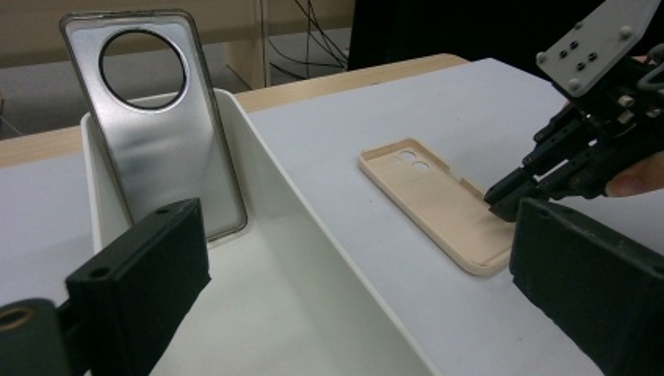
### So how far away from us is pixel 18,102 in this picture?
Looks like 168.4 centimetres.

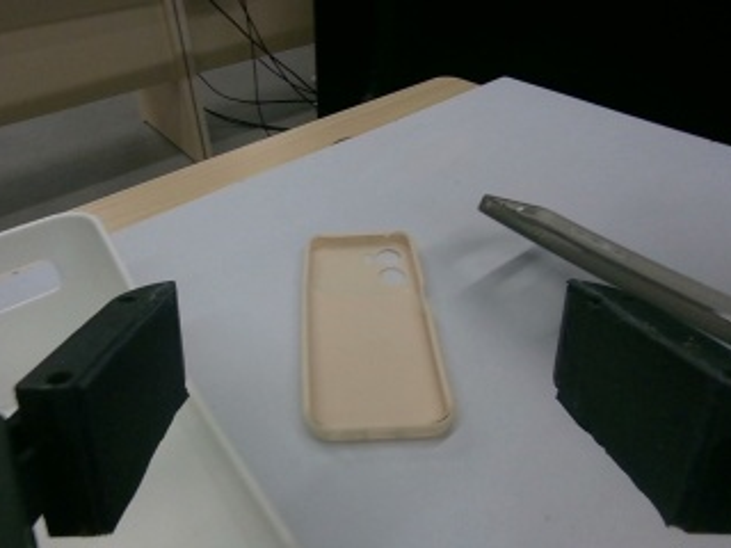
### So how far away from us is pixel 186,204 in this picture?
Looks like 42.7 centimetres.

